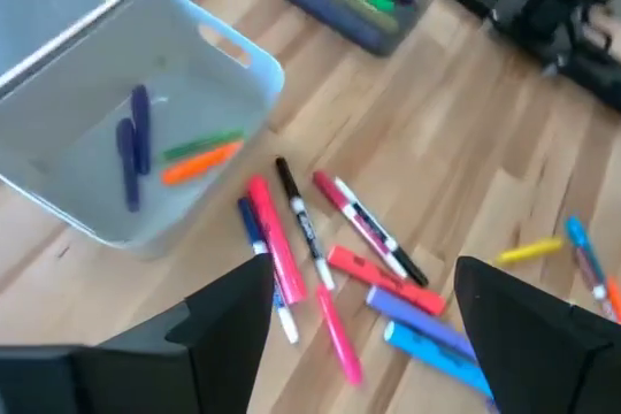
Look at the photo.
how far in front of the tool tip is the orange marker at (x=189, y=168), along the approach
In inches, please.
9.1

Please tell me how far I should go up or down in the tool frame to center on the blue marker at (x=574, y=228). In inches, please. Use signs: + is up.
-4.3

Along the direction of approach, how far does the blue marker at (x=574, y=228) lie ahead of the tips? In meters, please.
0.298

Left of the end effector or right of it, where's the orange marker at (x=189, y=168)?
left

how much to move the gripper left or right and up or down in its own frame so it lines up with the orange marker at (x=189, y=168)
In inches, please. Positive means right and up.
(-5.7, -0.9)

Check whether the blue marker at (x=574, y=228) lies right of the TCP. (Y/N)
Y

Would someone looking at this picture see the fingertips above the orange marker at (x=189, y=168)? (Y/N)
N

